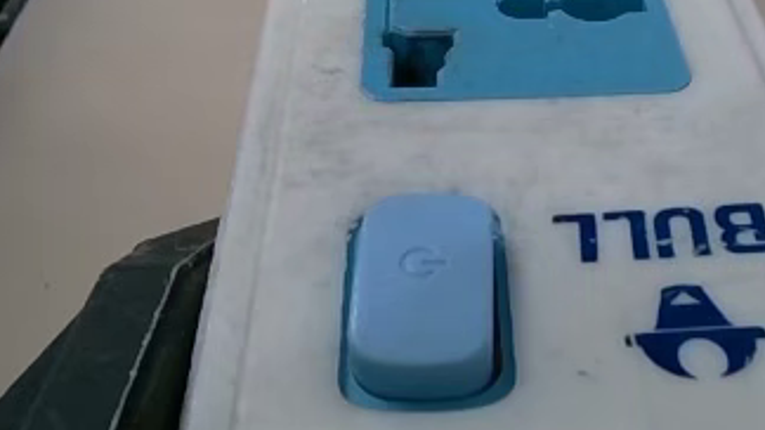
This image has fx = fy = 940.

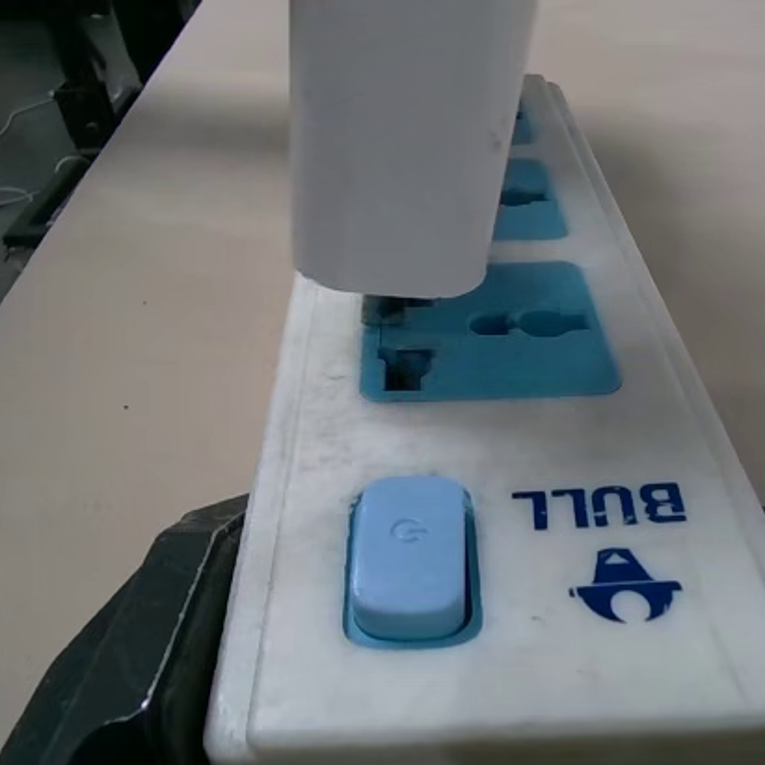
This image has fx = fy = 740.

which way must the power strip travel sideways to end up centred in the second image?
left
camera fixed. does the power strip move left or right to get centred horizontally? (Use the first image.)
left
